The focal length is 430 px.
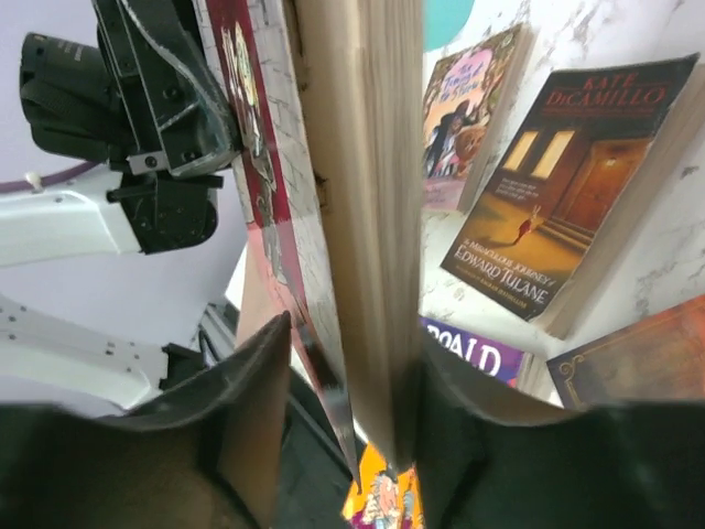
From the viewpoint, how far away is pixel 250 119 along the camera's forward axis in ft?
0.422

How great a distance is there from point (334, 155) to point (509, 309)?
0.269 metres

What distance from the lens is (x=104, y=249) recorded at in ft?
1.110

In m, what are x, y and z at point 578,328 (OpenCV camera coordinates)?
(0.160, 0.045, 0.300)

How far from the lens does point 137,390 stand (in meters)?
0.465

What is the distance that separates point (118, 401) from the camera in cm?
46.3

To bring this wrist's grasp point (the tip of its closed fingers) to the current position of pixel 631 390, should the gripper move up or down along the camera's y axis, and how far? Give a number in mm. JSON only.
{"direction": "down", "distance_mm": 52}

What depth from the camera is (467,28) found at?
0.507m

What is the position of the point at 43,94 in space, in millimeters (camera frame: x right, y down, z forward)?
(-182, -102, 253)

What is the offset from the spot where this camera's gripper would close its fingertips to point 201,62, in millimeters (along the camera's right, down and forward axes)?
(-57, -101, 21)

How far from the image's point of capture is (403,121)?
7.7 cm

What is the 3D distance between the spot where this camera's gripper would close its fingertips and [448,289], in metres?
0.268

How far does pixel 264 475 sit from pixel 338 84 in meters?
0.092

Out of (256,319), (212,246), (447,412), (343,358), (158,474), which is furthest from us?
(212,246)

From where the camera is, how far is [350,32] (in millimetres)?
67

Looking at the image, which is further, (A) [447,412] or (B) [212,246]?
(B) [212,246]

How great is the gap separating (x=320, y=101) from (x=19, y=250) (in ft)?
1.126

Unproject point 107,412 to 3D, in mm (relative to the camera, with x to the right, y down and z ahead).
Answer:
(-452, 274, 793)

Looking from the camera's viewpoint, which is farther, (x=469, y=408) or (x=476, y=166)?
(x=476, y=166)

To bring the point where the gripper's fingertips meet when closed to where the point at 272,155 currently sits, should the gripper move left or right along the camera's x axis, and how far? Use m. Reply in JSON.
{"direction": "left", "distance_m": 0.019}

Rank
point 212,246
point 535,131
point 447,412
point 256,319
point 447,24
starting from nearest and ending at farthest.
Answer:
point 447,412 < point 535,131 < point 447,24 < point 256,319 < point 212,246

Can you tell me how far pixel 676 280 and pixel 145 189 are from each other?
361 millimetres

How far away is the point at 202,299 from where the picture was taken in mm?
842

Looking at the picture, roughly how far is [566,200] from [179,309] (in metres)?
0.718

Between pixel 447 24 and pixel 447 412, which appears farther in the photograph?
pixel 447 24

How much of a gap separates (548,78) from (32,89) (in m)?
0.386

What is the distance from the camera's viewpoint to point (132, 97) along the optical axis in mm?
215
